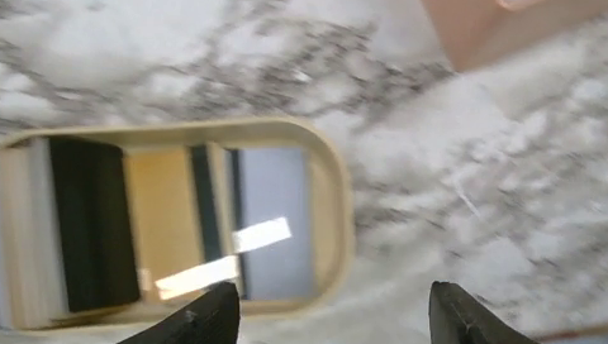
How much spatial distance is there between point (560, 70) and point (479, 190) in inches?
3.57

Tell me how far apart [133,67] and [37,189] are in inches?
3.89

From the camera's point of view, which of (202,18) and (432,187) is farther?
(202,18)

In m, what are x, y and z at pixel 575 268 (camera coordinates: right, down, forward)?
(0.162, 0.057, 0.308)

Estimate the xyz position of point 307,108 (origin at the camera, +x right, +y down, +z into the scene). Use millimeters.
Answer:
(3, -37, 330)

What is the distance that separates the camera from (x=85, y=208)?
289 millimetres

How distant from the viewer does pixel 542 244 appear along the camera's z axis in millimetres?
311

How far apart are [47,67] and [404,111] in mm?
209

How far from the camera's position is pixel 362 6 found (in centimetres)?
33.8

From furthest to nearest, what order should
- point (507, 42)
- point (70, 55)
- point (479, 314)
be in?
point (70, 55), point (507, 42), point (479, 314)

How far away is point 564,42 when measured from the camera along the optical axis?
33.0 cm

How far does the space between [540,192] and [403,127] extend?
3.58 inches

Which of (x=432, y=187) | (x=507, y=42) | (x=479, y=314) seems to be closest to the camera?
(x=479, y=314)

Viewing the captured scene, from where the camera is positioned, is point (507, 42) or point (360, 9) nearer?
point (507, 42)

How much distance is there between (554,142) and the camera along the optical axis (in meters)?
0.320

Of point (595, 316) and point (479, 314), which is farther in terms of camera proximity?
point (595, 316)

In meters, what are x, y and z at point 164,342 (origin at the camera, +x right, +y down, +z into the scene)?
(-0.025, 0.031, 0.099)

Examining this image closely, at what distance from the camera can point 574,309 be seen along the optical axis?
11.99 inches

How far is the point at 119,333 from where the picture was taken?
31.4 centimetres

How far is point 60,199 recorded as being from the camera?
27.5 cm

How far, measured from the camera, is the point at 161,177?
1.043ft

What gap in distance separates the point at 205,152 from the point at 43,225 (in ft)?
0.300

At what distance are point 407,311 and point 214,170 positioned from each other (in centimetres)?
13.7
